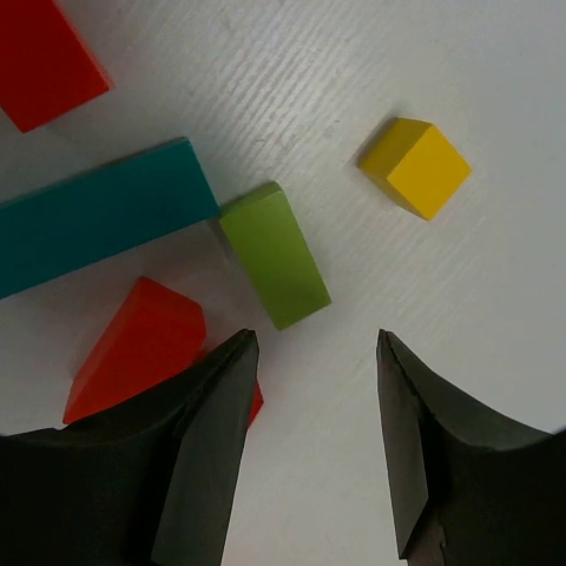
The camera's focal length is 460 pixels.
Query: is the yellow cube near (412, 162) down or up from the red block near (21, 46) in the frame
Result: Down
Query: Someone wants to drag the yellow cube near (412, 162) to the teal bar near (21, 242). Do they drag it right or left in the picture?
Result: Left
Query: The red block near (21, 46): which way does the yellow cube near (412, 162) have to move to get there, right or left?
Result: Left
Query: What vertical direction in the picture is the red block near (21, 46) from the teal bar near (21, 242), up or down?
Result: Up
